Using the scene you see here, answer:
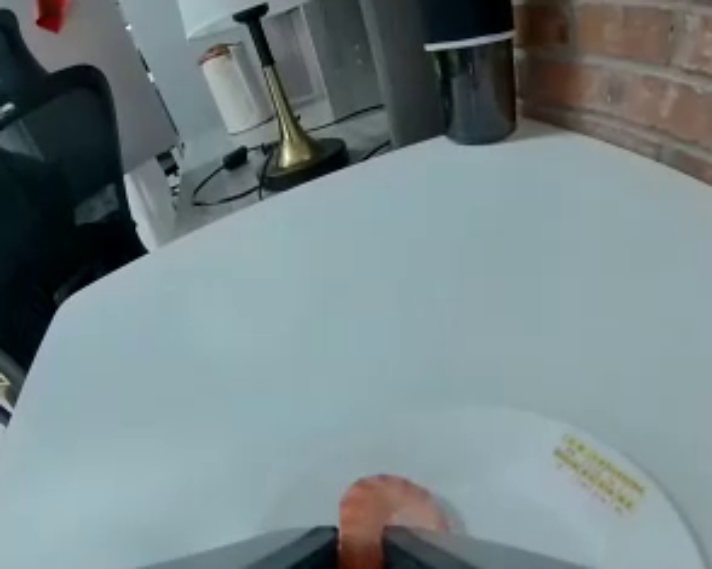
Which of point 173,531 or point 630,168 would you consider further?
point 630,168

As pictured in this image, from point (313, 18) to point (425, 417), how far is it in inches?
27.37

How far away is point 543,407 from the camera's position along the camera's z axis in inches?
5.31

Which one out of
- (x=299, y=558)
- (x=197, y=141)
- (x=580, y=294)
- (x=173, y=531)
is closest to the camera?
(x=299, y=558)

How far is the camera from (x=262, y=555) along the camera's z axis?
75mm

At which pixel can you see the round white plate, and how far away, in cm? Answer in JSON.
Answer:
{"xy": [594, 492], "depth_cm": 9.3}

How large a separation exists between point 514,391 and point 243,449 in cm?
12.7

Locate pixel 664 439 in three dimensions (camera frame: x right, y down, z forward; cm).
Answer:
(12.1, 5.5, 10.8)

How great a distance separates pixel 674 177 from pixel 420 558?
350mm

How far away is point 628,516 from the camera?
0.083m

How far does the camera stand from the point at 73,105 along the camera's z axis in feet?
1.718

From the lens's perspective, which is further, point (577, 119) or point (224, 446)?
point (577, 119)

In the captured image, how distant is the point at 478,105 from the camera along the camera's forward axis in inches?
13.91

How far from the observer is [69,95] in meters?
0.511

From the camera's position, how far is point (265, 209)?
0.382 metres

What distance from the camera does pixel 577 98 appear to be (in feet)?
1.110

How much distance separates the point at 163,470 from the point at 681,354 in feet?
0.849

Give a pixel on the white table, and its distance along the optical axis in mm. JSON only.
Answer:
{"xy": [594, 269], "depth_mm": 192}

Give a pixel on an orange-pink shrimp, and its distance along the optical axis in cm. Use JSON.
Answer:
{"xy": [362, 560], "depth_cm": 8.9}

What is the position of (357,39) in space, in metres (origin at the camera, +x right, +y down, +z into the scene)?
(0.002, -0.440, 0.615)
